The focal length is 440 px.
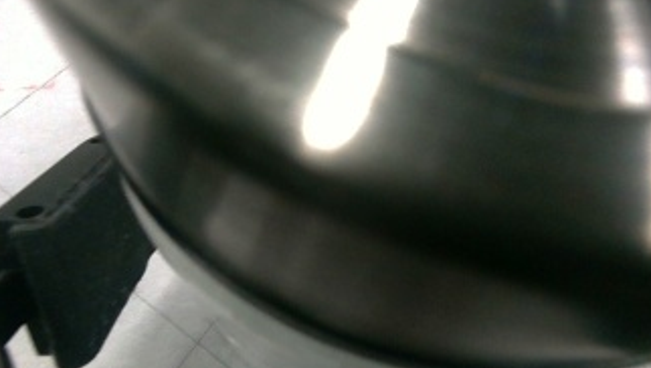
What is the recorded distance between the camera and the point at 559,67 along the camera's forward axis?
19.1 centimetres

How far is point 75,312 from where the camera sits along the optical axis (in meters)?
0.070

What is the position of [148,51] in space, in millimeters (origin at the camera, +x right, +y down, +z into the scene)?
(-65, -49, 162)

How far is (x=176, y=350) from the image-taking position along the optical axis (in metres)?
0.109

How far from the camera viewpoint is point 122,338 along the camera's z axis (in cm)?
10.9

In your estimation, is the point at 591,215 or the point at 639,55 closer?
the point at 591,215

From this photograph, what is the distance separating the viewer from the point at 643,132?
171mm

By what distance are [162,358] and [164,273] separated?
0.068 feet

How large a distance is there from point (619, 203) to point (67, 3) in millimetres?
209

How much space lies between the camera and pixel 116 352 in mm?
108

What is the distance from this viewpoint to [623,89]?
7.30 inches

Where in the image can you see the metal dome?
(463, 148)

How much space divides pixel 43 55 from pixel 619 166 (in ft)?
0.677

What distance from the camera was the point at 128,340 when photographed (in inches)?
4.30

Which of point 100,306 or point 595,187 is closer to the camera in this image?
point 100,306

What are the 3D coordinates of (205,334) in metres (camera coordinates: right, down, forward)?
(-0.031, 0.039, 0.112)
